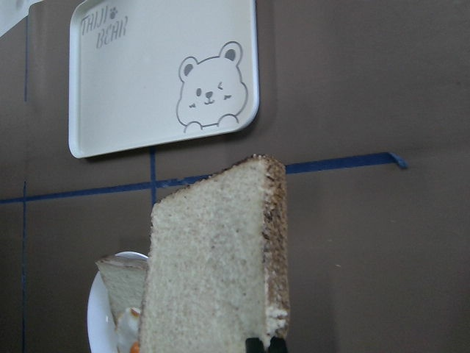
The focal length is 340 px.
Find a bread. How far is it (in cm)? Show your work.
Pixel: (123, 273)
Opposite edges: (119, 256), (135, 307)
Apparent size = √((135 - 119)² + (307 - 256)²) = 53 px
Actual size ≈ 6.2 cm
Depth = focal length · actual size / apparent size = 340 · 6.2 / 53 = 39.8 cm
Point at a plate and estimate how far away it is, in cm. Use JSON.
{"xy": [101, 337], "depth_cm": 43.7}
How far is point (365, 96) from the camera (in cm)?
29.5
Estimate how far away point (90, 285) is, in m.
0.503
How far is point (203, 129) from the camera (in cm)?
39.5
